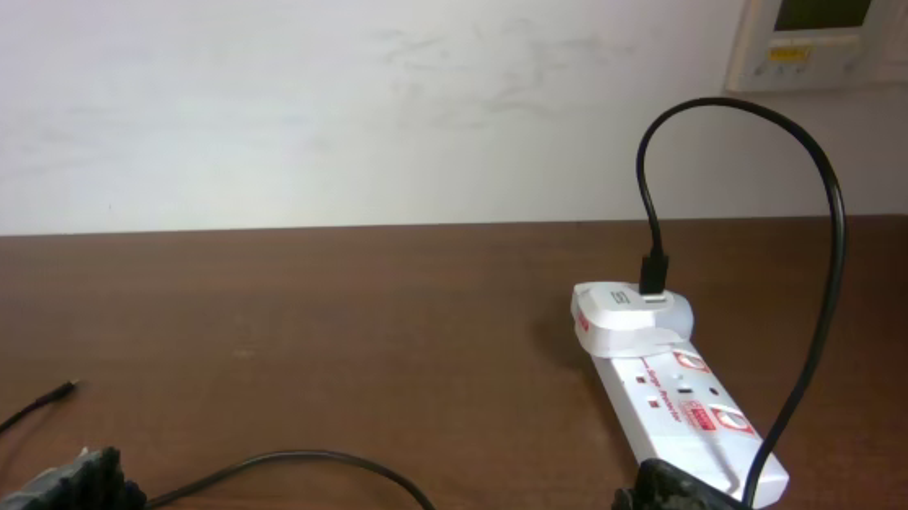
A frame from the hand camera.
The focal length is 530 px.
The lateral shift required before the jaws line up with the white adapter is 17.1 centimeters right.
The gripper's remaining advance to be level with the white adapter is 17.2 centimeters.
